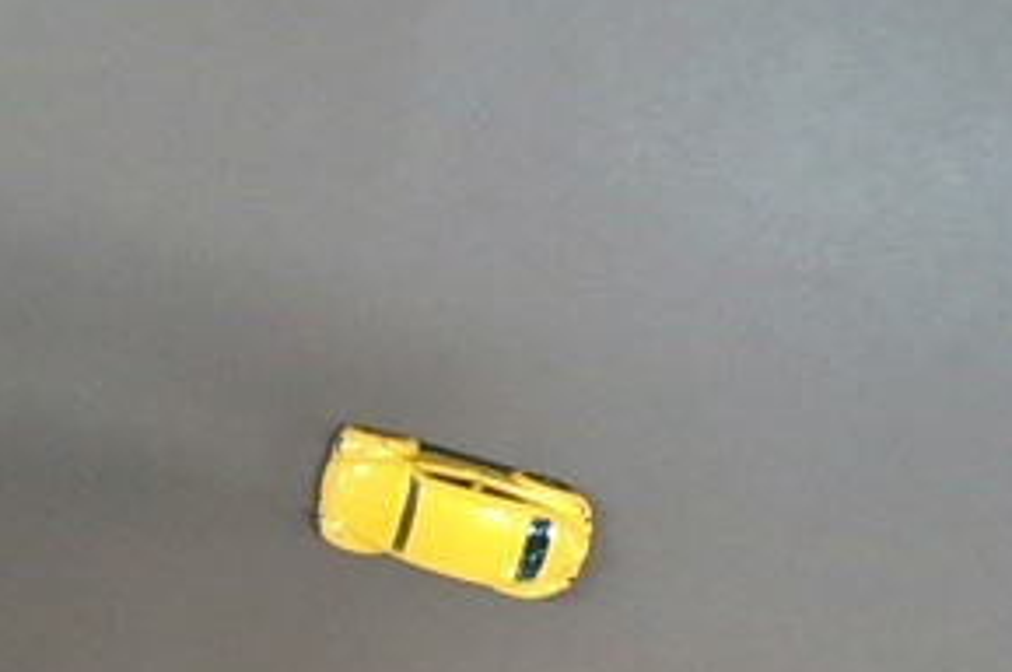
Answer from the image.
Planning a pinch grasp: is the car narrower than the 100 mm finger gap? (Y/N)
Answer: Y.
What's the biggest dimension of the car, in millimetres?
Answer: 104 mm.
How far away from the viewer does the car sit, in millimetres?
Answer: 493 mm.
